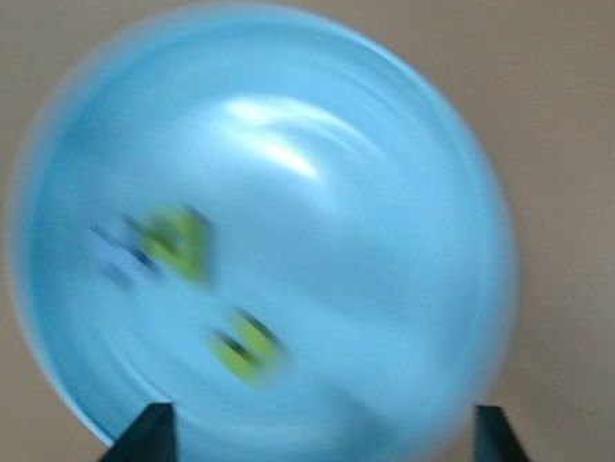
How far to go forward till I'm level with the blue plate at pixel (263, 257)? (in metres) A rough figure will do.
Something like 0.07 metres.
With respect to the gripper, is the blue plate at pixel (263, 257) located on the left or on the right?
Left, that's it.
